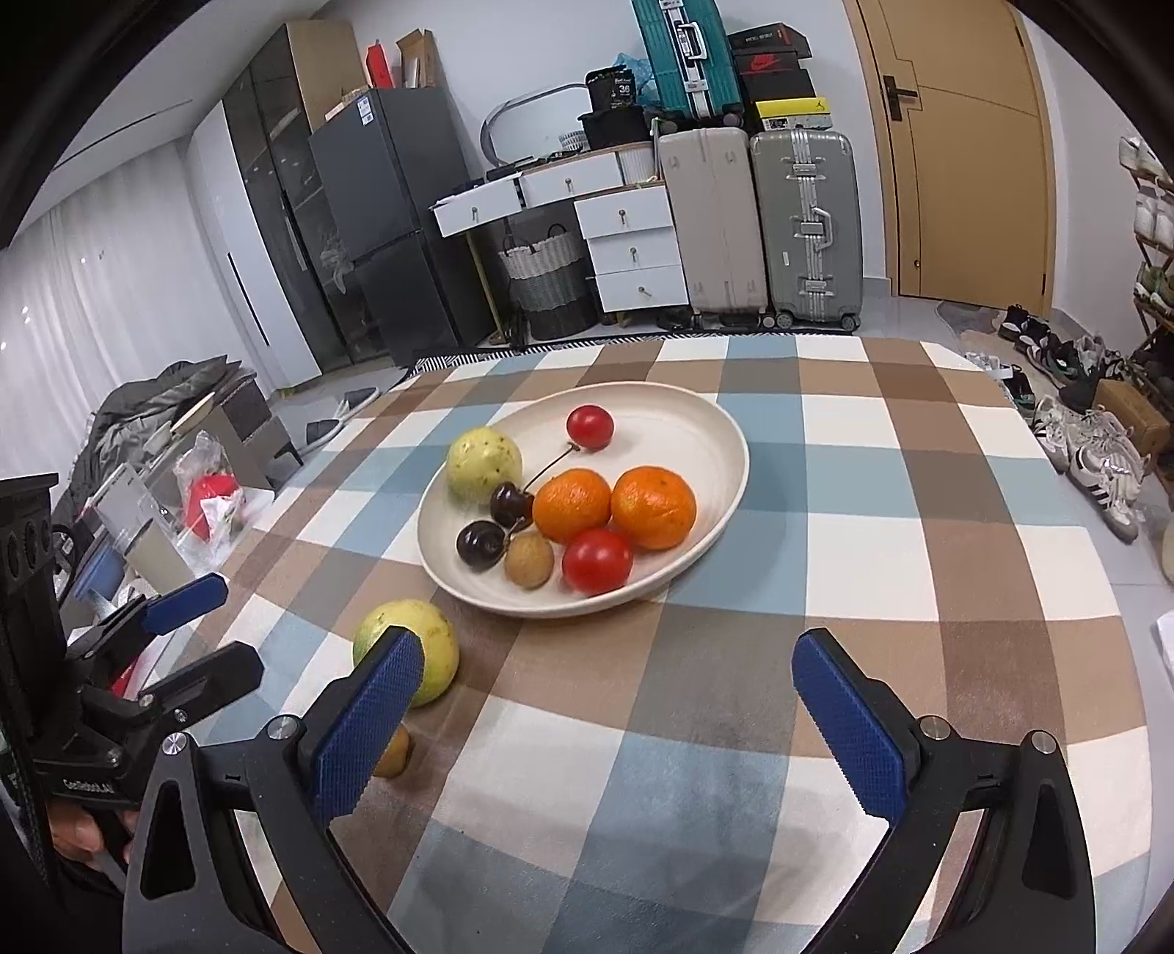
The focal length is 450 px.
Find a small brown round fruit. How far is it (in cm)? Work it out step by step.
Location: (532, 555)
Edges: (529, 533), (529, 589)
Size in the image = 589 - 533 = 56 px
Actual size ≈ 3.1 cm
Distance = focal length × actual size / size in the image = 450 × 3.1 / 56 = 24.9 cm
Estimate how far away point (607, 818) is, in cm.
15.2
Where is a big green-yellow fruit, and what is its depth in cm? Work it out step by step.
Location: (483, 459)
Edges: (448, 484), (516, 445)
Size in the image = √((516 - 448)² + (484 - 445)²) = 78 px
Actual size ≈ 5.3 cm
Distance = focal length × actual size / size in the image = 450 × 5.3 / 78 = 30.6 cm
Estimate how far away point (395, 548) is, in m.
0.316
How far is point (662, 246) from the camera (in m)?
1.653
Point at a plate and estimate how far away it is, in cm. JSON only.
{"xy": [666, 425], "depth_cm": 33.5}
